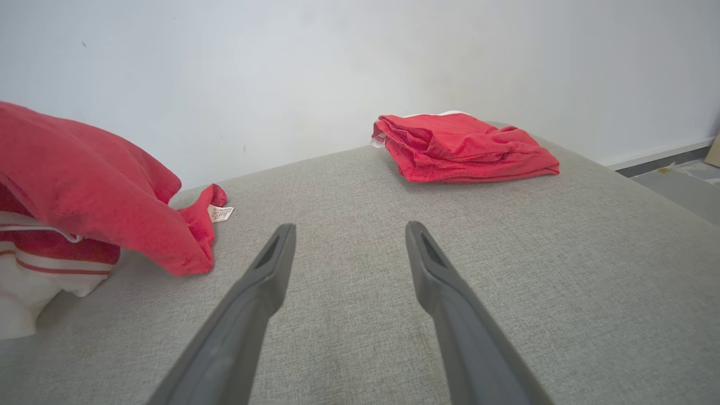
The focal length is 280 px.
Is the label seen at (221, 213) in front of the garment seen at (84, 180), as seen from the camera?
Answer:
No
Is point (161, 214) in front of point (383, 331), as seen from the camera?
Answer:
No
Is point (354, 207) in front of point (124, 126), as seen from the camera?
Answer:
Yes
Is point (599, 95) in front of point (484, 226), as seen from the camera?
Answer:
No
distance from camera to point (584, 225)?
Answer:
22.4cm
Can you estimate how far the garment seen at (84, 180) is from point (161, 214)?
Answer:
5.2cm
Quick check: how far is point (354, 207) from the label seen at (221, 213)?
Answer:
16.1cm
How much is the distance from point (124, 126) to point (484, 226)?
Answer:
65.9cm
